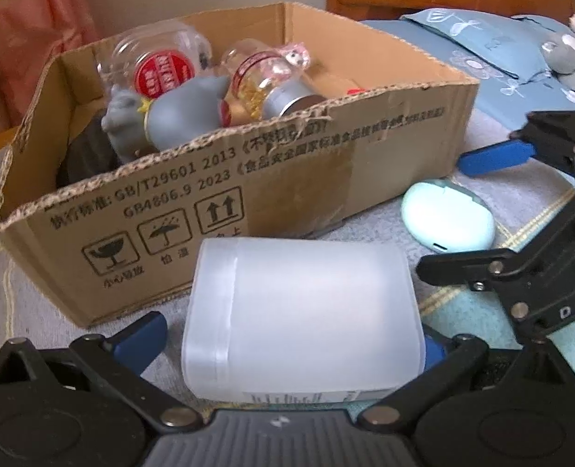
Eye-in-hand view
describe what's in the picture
A close-up from a black gripper with blue pads around a whitish translucent item, next to an open cardboard box of small items on a patterned cloth.
I'm wondering how far point (419, 64) is from the cardboard box seen at (238, 182). I need it in millimeters. Just the number.
159
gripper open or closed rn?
Partly open, around the whitish item
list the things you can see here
An open cardboard box with a grey plush-looking toy and clear containers in it, a whitish translucent block-like item, a pale green round item, a light blue packet and black gripper parts.
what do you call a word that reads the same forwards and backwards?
It's called a palindrome, like "level".
